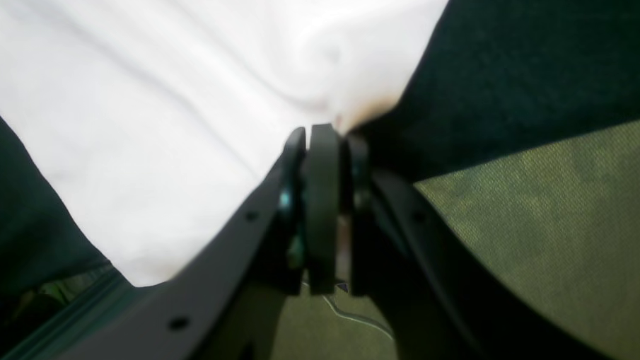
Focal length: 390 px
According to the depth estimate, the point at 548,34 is 11.4 cm from the camera.
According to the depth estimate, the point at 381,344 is 111.0 cm from the camera.
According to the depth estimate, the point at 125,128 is 15.3 cm from the camera.
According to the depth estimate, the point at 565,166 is 80.5 cm from the camera.
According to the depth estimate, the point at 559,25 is 11.3 cm from the camera.
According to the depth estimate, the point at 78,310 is 36.0 cm from the camera.
